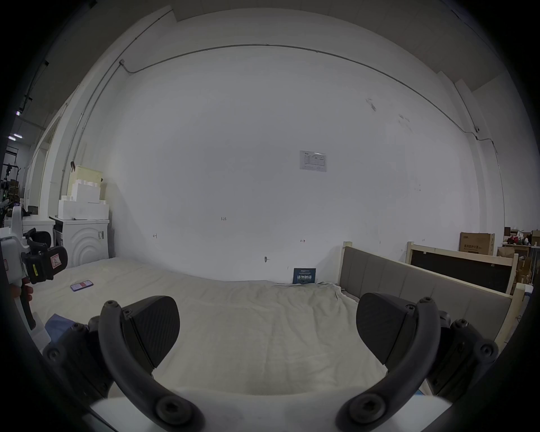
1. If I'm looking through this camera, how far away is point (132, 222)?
Approximately 115.4 centimetres.
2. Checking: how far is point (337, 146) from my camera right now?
Approximately 122.7 centimetres.
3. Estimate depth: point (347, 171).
Approximately 122.5 centimetres.
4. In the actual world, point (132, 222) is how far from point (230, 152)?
Approximately 114.5 centimetres.
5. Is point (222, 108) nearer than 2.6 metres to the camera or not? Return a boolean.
True
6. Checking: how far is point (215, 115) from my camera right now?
Approximately 119.4 centimetres.
